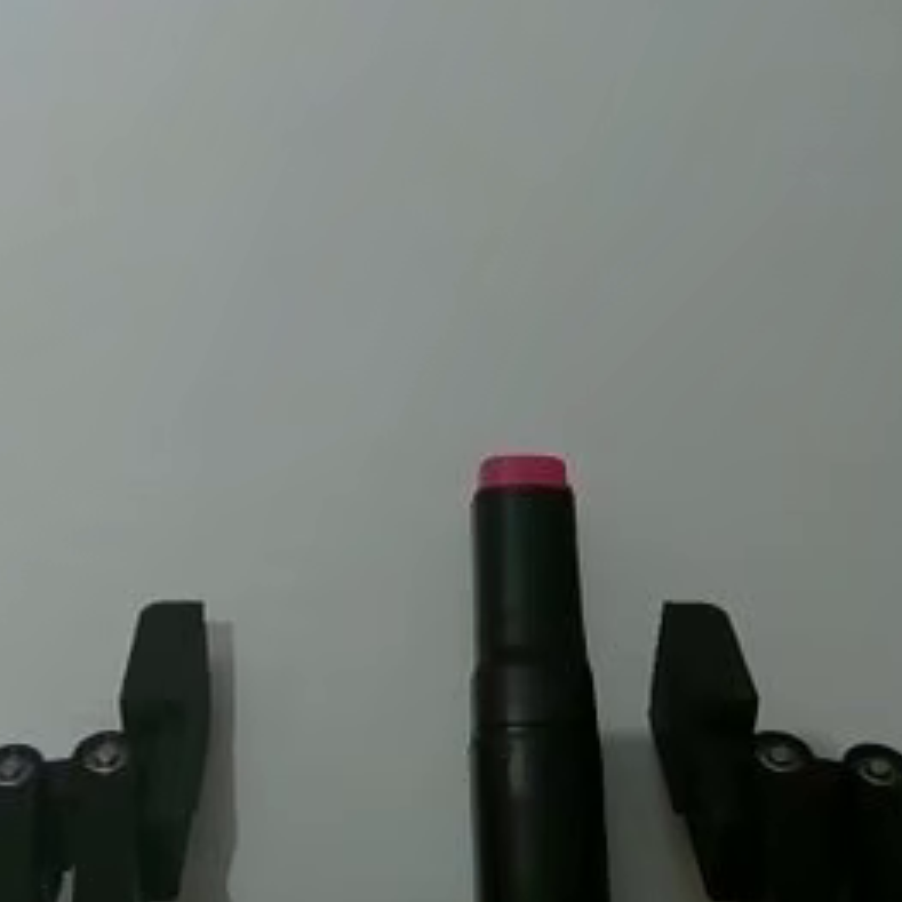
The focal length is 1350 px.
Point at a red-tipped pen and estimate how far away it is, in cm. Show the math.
Location: (523, 646)
Edge pixels: (473, 704), (596, 699)
Span in pixels = sqrt((596 - 473)^2 + (704 - 699)^2) = 123 px
Physical span: about 1.4 cm
Depth = focal length * physical span / span in pixels = 1350 * 1.4 / 123 = 15.4 cm
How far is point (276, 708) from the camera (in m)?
0.175
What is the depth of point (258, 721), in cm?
17.4
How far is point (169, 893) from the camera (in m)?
0.151
